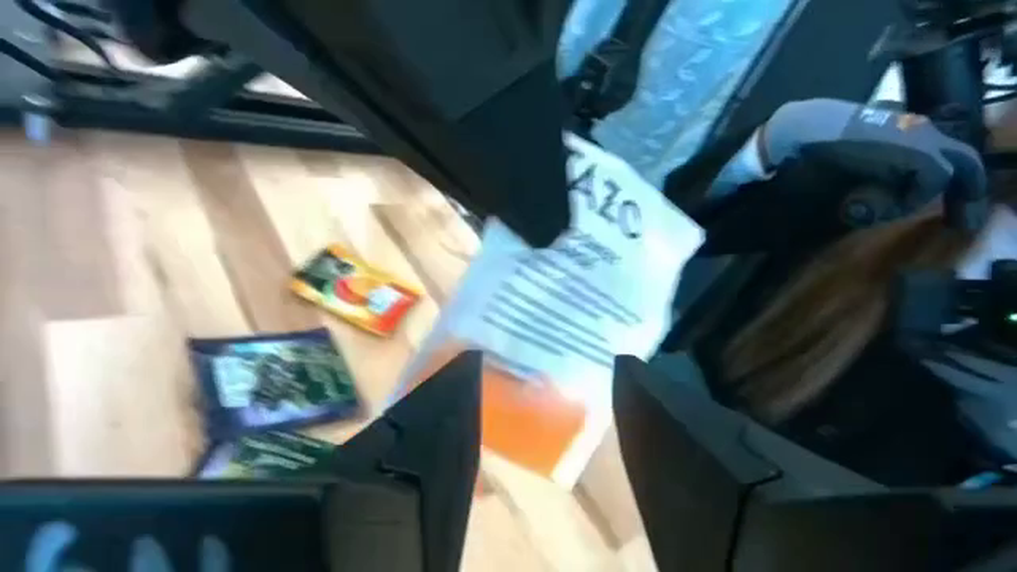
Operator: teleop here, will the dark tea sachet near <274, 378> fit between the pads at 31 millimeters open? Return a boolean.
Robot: False
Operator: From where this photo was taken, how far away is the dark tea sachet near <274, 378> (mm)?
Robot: 274 millimeters
